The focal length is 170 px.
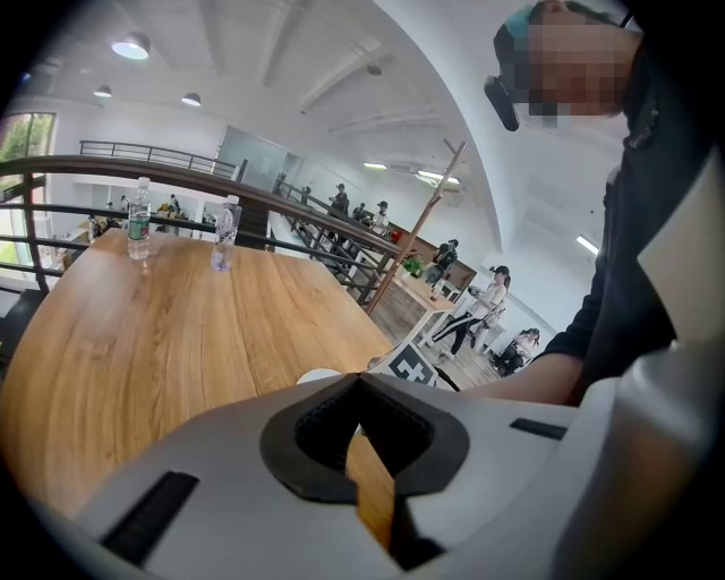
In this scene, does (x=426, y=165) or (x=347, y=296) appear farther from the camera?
(x=426, y=165)

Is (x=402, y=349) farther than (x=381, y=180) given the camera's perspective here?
No

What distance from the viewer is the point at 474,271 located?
3500mm

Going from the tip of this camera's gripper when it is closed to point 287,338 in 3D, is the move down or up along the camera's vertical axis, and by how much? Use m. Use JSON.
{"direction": "down", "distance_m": 0.064}

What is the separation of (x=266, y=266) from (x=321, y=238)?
1.938 meters

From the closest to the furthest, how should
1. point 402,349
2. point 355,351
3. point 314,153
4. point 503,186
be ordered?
point 402,349, point 355,351, point 503,186, point 314,153

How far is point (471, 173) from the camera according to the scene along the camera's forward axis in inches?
51.76

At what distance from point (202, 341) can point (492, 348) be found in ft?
15.027

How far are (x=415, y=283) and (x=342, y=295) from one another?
1098mm

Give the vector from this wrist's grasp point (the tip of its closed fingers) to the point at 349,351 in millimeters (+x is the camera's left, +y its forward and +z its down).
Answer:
(35, 351, 119)

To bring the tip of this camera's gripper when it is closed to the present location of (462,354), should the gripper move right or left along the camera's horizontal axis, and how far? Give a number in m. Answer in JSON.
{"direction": "right", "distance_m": 1.869}

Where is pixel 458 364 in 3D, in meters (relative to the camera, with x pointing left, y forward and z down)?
(-1.564, 2.362, 1.171)

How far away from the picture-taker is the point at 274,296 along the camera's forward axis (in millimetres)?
495

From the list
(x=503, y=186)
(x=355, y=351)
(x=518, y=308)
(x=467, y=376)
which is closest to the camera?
(x=355, y=351)

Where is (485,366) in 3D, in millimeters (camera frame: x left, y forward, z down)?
(-2441, 2712, 1479)

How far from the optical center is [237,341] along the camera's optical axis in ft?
1.026

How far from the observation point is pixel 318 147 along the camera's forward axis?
417.3cm

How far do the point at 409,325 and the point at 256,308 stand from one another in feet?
7.893

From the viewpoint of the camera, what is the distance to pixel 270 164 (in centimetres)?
408.6

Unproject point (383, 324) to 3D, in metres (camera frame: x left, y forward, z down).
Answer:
(-0.318, 2.204, 0.452)

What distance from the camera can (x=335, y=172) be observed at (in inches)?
182.16

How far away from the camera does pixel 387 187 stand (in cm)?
457.2

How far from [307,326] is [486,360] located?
13.210ft

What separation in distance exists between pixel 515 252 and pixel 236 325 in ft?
14.866

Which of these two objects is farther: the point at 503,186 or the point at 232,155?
the point at 232,155

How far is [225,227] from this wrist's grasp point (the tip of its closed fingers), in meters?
0.525

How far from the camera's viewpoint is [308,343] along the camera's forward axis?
41.4cm
